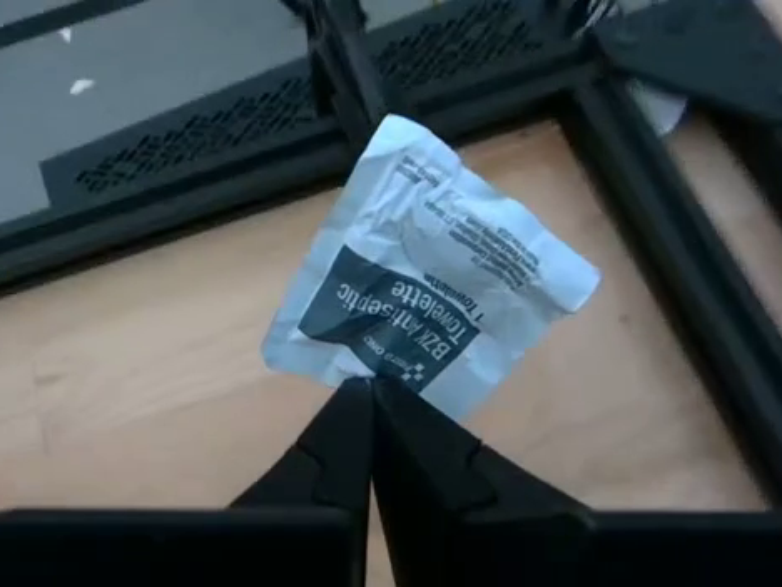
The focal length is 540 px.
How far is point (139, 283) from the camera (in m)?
0.216
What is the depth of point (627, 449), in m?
0.179
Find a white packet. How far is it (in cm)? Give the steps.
Location: (435, 285)
Opposite edges: (320, 232), (525, 348)
Size in the image = sqrt((525 - 320)^2 + (348 - 232)^2) = 236 px
Physical size ≈ 4.5 cm
Depth = focal length * physical size / size in the image = 540 * 4.5 / 236 = 10.3 cm
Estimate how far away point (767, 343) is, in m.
0.174
